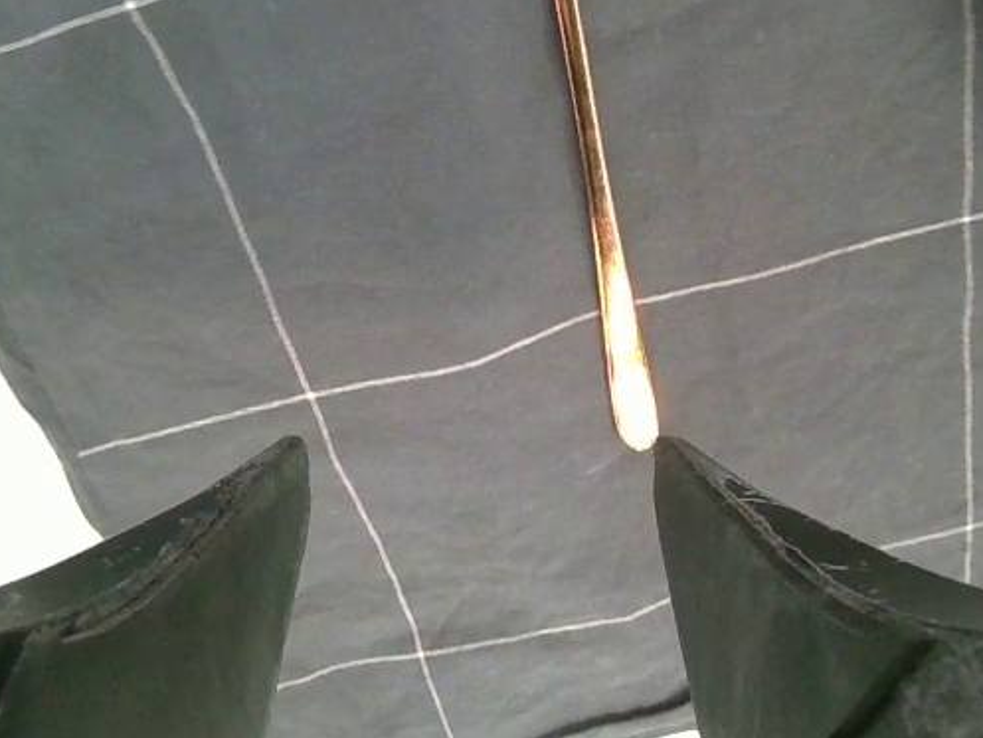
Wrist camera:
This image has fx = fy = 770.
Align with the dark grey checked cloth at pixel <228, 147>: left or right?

left

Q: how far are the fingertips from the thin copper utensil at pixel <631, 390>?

approximately 70mm

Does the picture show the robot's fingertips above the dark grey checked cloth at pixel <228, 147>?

no

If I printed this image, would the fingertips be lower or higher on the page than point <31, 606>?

higher

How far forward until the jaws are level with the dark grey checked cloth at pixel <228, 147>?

approximately 66mm

